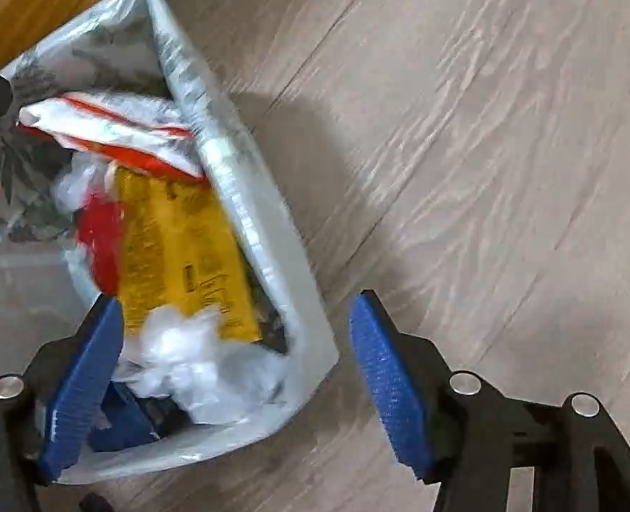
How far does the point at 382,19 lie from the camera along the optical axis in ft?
1.22

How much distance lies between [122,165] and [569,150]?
372 millimetres

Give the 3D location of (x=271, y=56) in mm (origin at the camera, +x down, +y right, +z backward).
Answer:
(-191, -38, -388)

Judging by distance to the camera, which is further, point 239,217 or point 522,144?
point 522,144

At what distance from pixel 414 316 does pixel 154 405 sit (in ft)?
0.71

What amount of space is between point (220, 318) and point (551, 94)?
0.34 metres

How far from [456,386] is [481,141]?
1.047 ft

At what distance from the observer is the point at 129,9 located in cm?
20.9

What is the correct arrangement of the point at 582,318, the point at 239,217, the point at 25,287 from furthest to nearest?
1. the point at 582,318
2. the point at 25,287
3. the point at 239,217

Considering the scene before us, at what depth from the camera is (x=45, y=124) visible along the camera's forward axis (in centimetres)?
24.7

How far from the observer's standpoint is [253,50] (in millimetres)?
391

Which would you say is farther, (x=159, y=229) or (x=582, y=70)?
(x=582, y=70)

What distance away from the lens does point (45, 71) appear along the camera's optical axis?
23.1cm

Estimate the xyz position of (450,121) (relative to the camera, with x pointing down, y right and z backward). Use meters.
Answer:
(-0.112, 0.122, -0.359)

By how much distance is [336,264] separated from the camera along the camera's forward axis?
0.37 metres

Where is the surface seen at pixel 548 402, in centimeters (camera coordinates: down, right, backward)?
(13.6, 21.2, -33.7)

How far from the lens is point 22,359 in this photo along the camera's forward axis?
0.24 metres

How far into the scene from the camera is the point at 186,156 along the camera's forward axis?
0.893 ft

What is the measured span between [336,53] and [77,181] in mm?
261

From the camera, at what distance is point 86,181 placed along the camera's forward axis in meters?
0.31

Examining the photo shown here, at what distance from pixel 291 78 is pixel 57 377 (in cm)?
36.3

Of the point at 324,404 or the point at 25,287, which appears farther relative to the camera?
the point at 324,404

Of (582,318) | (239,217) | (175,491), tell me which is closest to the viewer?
(239,217)
